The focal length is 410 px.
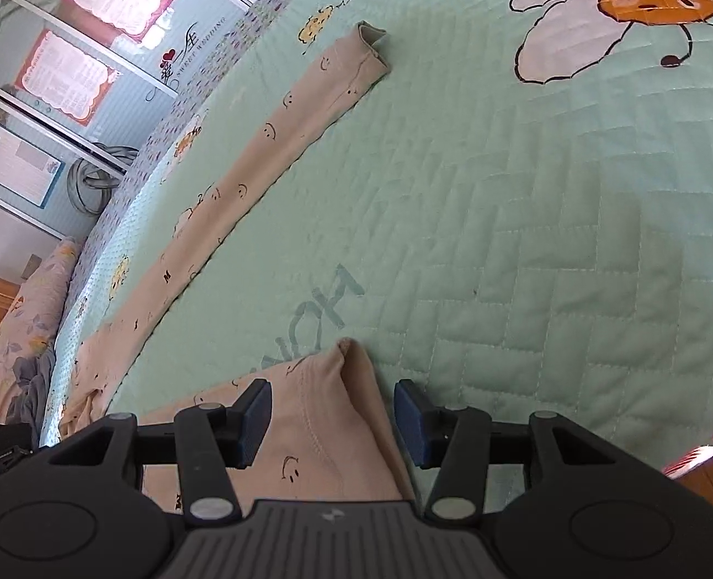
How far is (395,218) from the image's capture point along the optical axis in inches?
7.99

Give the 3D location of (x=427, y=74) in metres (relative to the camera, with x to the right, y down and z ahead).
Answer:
(0.047, -0.137, 0.237)

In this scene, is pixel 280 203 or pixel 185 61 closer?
pixel 280 203

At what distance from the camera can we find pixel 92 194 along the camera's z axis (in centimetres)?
242.0

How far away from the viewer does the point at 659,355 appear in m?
0.096

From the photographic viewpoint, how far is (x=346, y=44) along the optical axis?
0.281 m

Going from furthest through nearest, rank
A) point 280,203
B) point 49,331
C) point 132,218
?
point 49,331 → point 132,218 → point 280,203

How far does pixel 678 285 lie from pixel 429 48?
230mm

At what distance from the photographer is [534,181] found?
149 mm

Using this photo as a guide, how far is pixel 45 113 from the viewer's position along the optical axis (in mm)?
1943

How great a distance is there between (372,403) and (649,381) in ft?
0.342

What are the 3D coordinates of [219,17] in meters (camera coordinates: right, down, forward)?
(-0.779, -1.606, 1.949)

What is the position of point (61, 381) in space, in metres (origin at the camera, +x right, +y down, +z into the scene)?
(-0.777, 0.244, 0.871)

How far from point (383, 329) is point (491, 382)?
5.8cm

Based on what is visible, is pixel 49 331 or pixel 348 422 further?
pixel 49 331

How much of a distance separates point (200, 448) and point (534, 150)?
15.9 centimetres

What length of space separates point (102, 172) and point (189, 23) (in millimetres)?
1155

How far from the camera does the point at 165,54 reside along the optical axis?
2.000m

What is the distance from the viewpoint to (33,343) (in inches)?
49.09

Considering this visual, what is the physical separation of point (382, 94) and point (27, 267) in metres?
2.905

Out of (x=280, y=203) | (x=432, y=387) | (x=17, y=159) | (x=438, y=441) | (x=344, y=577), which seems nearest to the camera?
(x=344, y=577)

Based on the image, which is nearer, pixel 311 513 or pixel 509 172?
pixel 311 513

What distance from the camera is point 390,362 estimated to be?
17.1 cm
